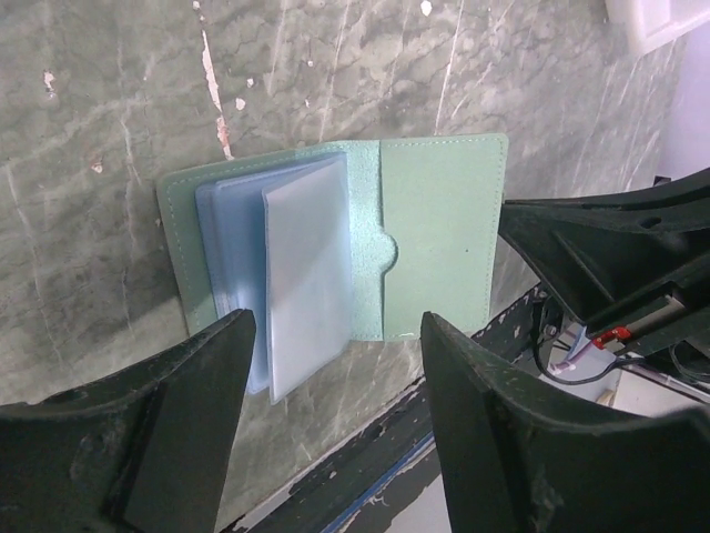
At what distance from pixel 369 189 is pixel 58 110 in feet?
0.389

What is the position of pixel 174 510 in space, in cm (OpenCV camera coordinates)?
(-3.6, 4.8, 8.6)

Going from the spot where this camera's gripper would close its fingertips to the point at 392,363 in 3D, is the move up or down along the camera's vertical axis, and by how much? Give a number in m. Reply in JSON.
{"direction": "down", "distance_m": 0.041}

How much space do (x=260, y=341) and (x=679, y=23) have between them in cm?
36.6

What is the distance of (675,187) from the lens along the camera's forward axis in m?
0.209

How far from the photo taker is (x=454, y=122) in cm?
24.8

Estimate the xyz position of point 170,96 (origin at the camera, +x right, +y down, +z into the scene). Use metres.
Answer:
(-0.060, -0.057, 0.142)

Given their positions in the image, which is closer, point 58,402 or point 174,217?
point 58,402

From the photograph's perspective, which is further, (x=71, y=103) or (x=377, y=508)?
(x=377, y=508)

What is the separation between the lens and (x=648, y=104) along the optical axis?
471 millimetres

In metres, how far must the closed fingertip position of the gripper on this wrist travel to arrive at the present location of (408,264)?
0.072

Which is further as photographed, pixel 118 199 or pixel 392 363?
pixel 392 363

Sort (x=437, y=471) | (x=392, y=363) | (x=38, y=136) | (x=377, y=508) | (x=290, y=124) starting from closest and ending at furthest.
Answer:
(x=437, y=471)
(x=38, y=136)
(x=290, y=124)
(x=392, y=363)
(x=377, y=508)

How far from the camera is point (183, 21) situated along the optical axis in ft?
0.453

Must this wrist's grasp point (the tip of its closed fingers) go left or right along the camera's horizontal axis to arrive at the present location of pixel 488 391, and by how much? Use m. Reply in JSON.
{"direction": "right", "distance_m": 0.025}

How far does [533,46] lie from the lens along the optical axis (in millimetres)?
280

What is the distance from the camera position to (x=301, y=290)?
175 mm

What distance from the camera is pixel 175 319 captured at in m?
0.166

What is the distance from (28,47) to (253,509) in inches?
8.66

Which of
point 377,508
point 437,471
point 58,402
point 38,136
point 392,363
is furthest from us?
point 377,508

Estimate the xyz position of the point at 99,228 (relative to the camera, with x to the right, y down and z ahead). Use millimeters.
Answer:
(-82, -13, 139)

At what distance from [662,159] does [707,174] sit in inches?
18.30

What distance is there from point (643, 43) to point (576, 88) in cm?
5.1

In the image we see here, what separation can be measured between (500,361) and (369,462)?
0.711ft

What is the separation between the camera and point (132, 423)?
67 mm

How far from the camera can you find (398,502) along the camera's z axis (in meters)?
0.325

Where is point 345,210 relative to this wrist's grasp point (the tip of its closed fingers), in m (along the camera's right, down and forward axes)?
(-0.005, -0.045, 0.046)
